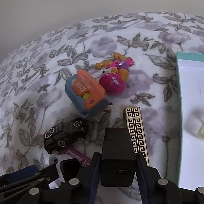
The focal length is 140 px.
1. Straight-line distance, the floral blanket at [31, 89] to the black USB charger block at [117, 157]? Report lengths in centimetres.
28.6
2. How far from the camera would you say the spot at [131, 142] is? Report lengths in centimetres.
11.4
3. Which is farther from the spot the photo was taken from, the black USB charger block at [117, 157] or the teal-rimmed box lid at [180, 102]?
teal-rimmed box lid
